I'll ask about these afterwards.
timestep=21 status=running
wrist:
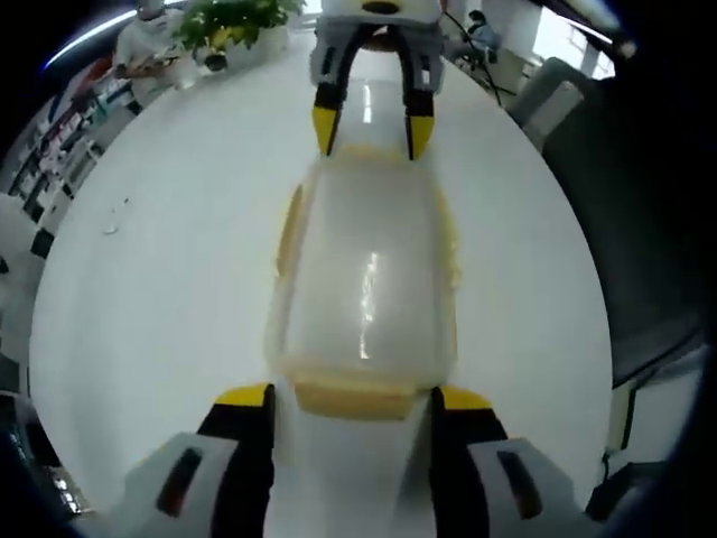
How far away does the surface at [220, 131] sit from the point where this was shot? 245 mm
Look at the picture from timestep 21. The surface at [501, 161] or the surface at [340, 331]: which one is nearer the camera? The surface at [340, 331]
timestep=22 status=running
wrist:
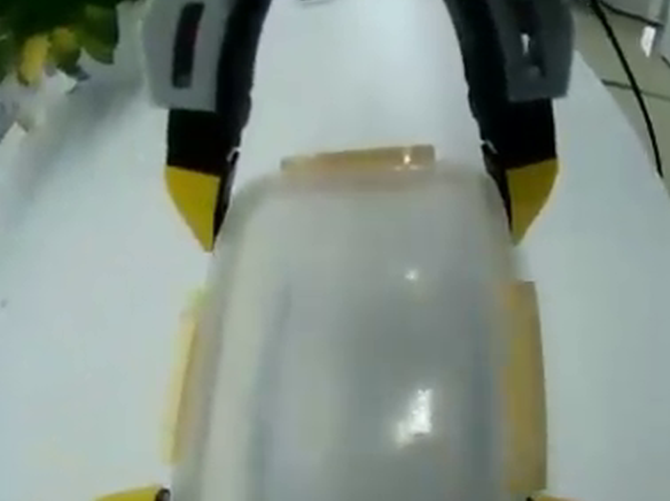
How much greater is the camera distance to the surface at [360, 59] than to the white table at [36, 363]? 100 mm
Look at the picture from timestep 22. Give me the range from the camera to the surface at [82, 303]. 244 mm
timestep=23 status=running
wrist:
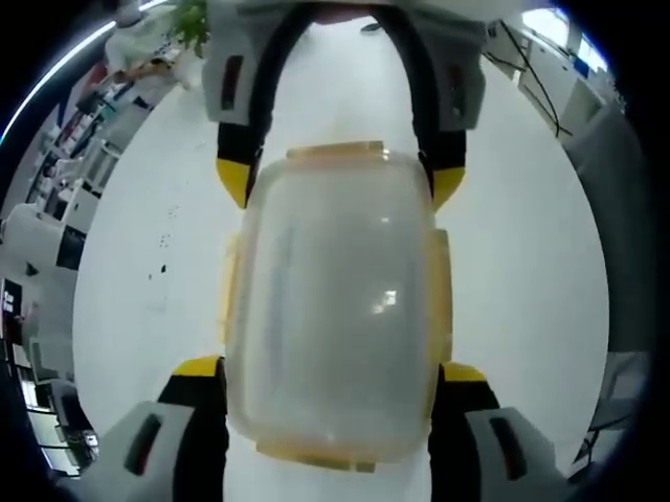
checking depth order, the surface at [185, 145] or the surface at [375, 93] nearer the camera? The surface at [375, 93]
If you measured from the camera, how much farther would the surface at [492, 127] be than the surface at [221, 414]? 131 mm
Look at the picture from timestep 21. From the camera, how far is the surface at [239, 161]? 207 mm
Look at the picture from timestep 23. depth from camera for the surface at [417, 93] 75 mm
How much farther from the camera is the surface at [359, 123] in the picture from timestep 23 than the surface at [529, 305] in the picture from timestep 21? 86 mm
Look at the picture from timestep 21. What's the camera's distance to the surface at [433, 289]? 144 mm
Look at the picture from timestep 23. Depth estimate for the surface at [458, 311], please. 149 mm
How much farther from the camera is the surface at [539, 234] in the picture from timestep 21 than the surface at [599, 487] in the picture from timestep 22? 48 mm
